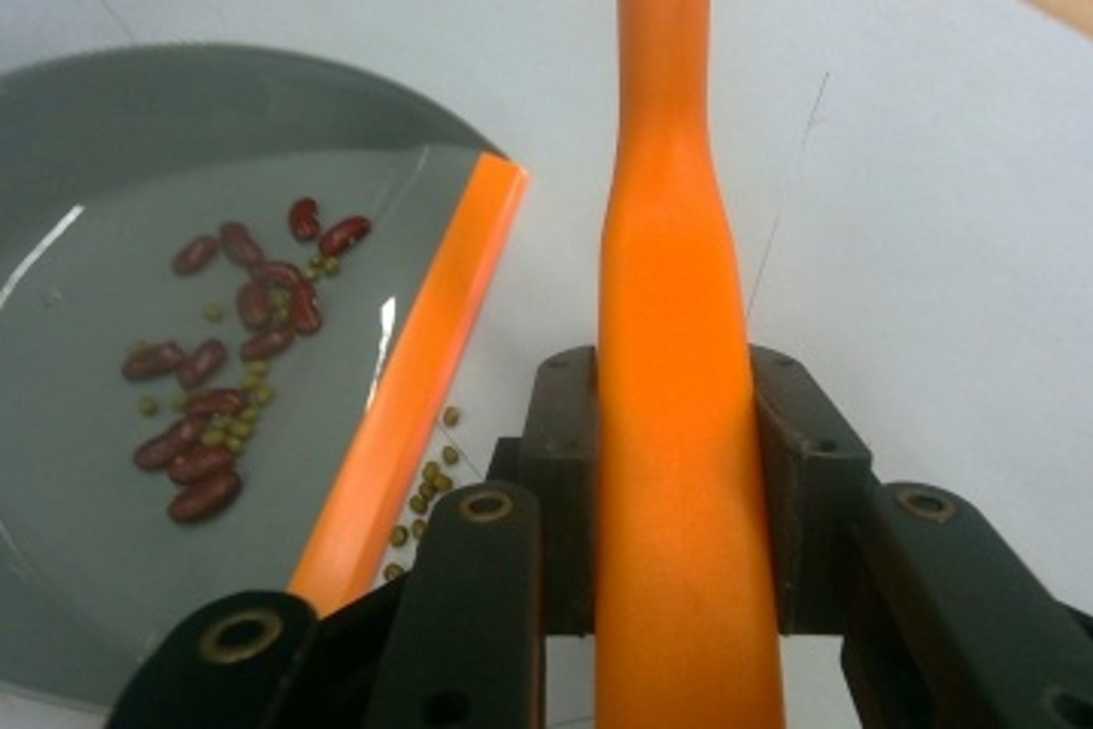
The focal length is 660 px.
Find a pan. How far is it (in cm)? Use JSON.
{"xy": [83, 168], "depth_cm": 20.1}
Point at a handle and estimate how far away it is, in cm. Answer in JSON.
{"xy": [672, 305], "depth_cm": 9.5}
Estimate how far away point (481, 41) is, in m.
0.25
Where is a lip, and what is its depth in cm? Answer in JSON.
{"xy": [420, 356], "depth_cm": 17.8}
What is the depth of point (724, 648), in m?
0.07
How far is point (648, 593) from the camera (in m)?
0.08
